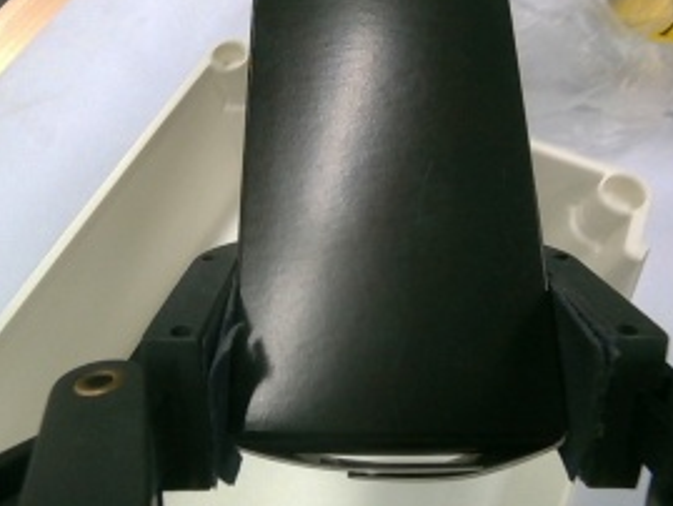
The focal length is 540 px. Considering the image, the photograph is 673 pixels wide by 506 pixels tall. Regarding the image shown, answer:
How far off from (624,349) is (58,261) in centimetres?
19.0

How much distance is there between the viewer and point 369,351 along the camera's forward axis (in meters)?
0.084

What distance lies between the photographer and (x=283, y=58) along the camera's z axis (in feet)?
0.336

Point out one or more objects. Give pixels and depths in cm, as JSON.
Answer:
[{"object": "black box", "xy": [386, 184], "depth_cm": 9.2}, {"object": "tray", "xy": [116, 274], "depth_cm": 23.0}]

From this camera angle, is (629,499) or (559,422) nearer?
(559,422)

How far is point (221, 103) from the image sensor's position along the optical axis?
0.253 m

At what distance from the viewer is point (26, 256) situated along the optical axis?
11.34 inches

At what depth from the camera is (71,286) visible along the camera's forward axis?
20.8cm

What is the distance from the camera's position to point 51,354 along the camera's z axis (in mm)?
211

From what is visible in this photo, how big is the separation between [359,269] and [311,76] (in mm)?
38

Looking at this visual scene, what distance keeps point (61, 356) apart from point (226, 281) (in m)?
0.163

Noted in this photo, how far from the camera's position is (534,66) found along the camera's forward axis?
0.314 meters

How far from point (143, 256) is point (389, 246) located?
0.597 ft

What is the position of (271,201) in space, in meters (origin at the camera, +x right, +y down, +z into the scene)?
(-0.011, -0.009, 0.092)

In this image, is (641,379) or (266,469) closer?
(641,379)

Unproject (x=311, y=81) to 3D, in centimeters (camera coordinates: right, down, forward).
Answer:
(-0.5, -3.2, 9.9)

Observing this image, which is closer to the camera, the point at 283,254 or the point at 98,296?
the point at 283,254

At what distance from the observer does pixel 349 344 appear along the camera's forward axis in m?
0.084
